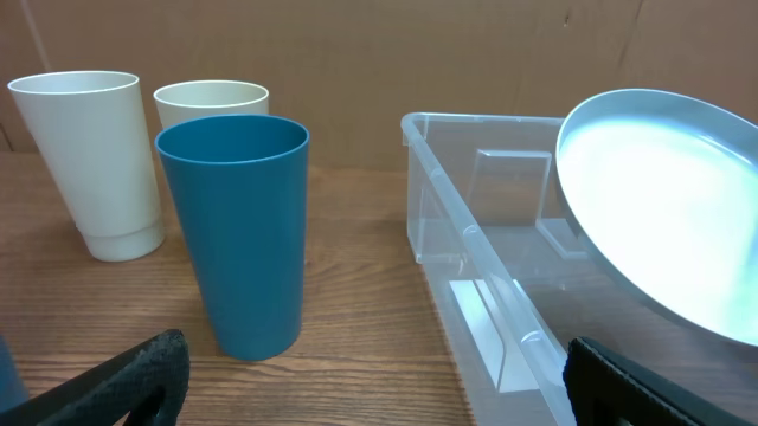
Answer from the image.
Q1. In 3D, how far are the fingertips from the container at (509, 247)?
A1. About 37.0 centimeters.

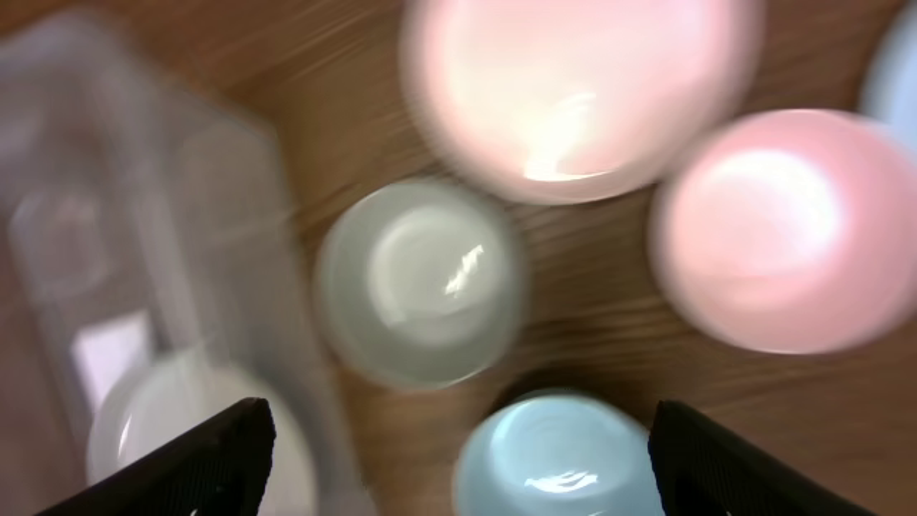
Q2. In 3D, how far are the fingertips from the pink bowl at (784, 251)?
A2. About 25.5 centimeters.

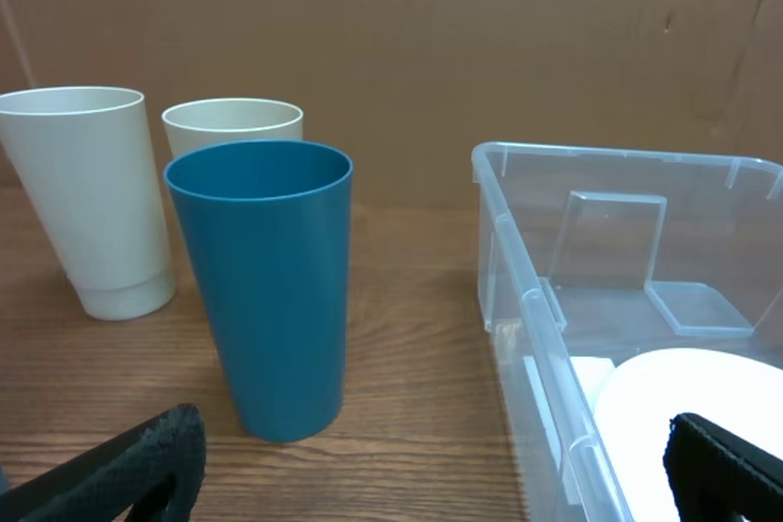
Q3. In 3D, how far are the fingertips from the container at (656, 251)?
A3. About 42.3 centimeters.

